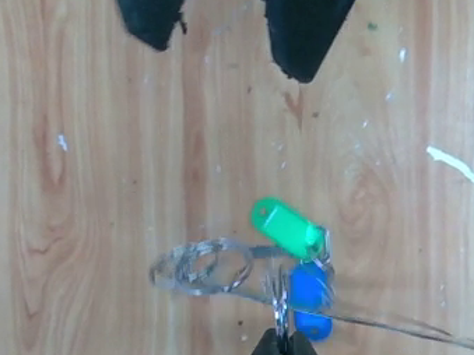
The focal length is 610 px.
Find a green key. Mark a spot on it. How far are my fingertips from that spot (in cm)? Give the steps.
Where the fingertips would meet: pixel (284, 340), depth ≈ 14.9 cm
Green key: pixel (278, 220), depth ≈ 35.9 cm
Ahead = object depth − fingertip depth = 35.9 − 14.9 = 21.0 cm
Right of the fingertips ≈ -0.4 cm
Down from the fingertips ≈ -4.5 cm
Distance = √(ahead² + right² + down²) = √(21.0² + (-0.4)² + (-4.5)²) = 21.5 cm
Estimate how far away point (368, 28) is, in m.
0.363
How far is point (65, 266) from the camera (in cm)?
38.2
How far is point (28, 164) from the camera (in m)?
0.387
